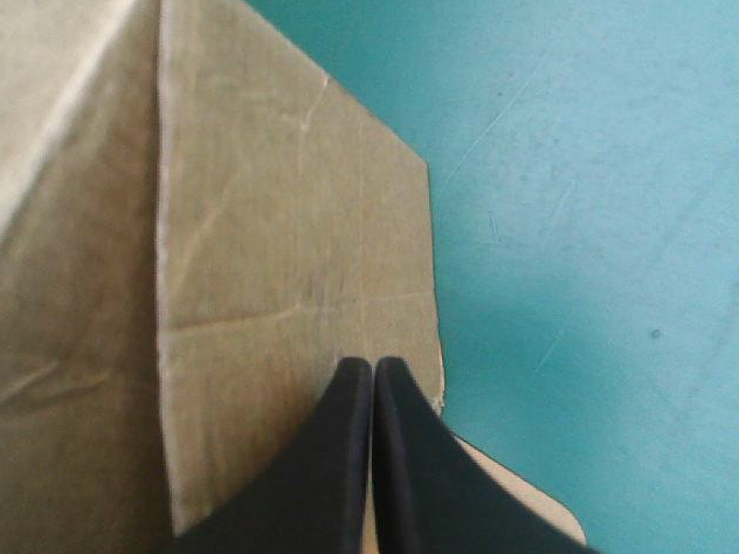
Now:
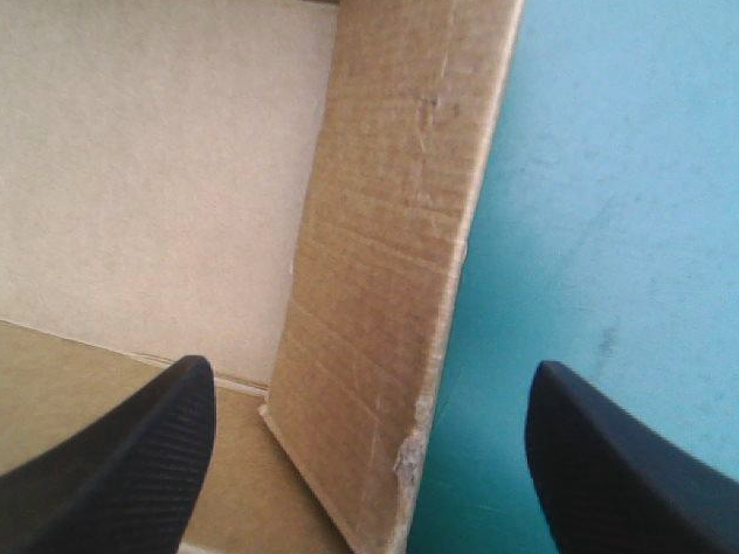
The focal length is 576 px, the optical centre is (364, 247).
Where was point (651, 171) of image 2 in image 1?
out of view
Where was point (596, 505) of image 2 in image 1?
on the gripper
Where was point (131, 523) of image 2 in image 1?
on the gripper
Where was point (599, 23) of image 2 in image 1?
out of view
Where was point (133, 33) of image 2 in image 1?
out of view
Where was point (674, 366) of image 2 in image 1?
out of view
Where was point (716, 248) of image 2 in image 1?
out of view
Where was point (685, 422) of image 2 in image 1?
out of view
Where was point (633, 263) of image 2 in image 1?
out of view
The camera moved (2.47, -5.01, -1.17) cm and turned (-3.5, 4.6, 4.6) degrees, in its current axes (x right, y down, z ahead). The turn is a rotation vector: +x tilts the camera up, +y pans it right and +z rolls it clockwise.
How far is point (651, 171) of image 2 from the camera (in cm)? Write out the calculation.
In image 1: out of view, so can't triangulate
Estimated depth ≈ 23.5 cm
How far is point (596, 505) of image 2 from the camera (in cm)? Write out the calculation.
In image 1: it moves with the camera, so can't triangulate
Estimated depth ≈ 9.1 cm
